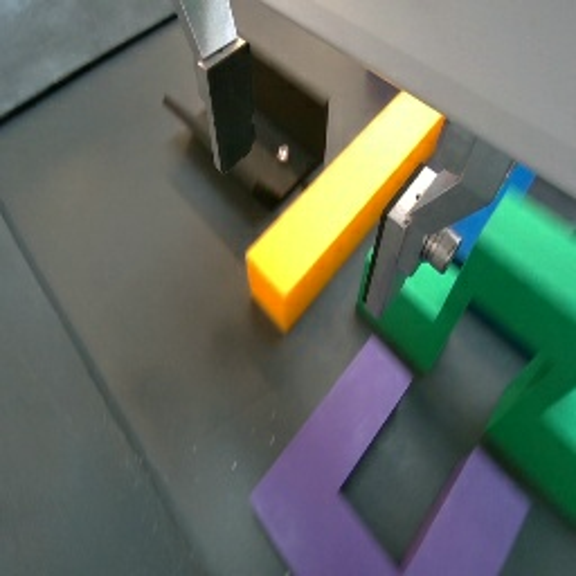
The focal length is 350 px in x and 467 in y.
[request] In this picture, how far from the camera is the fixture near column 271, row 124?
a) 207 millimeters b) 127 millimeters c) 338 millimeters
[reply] c) 338 millimeters
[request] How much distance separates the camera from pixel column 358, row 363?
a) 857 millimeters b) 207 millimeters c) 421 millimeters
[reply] b) 207 millimeters
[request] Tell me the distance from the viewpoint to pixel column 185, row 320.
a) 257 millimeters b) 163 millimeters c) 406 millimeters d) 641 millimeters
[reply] a) 257 millimeters
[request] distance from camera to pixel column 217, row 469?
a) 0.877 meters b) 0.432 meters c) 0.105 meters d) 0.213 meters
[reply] d) 0.213 meters
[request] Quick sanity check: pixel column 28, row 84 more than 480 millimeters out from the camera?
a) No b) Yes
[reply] a) No
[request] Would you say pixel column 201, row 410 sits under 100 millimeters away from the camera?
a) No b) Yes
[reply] a) No
